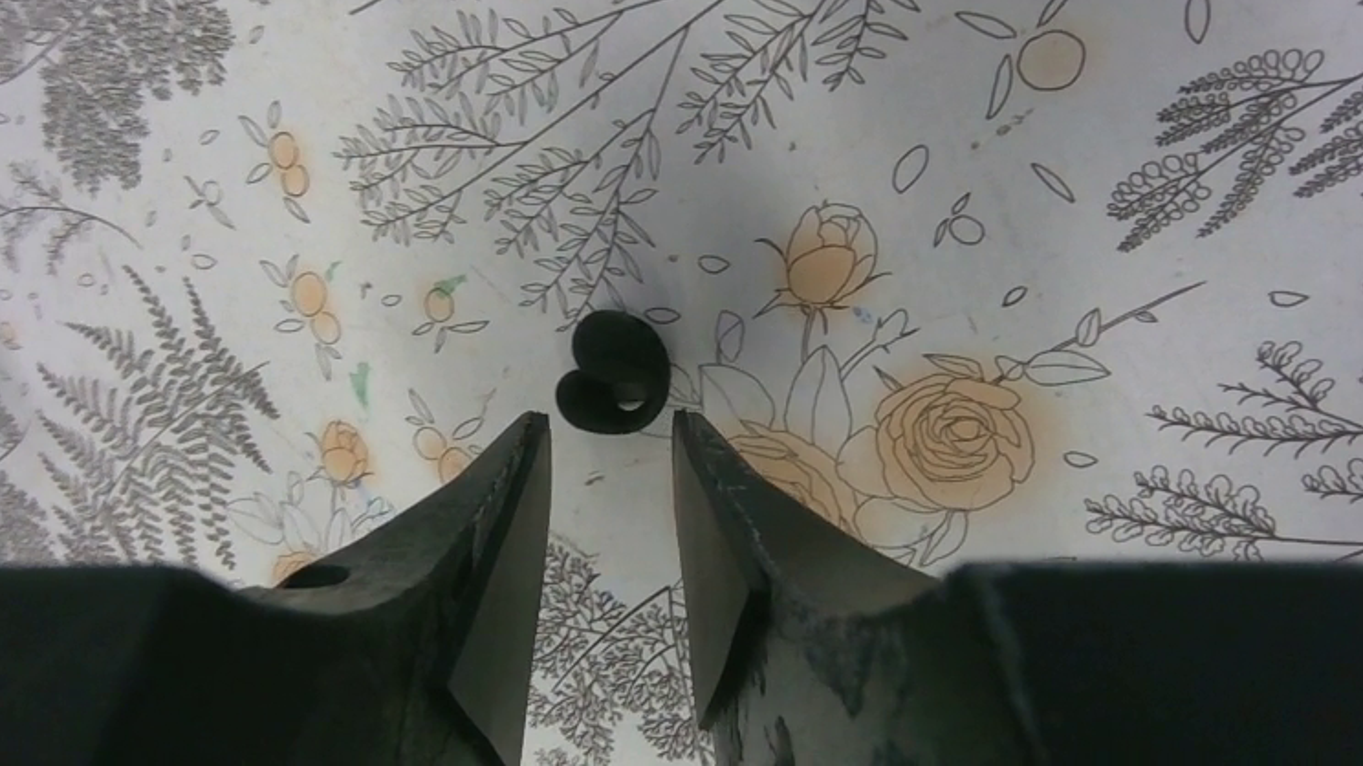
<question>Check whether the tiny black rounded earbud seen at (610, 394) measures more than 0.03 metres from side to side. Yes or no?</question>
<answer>no</answer>
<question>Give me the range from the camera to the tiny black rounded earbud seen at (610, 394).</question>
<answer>0.166 metres from the camera.</answer>
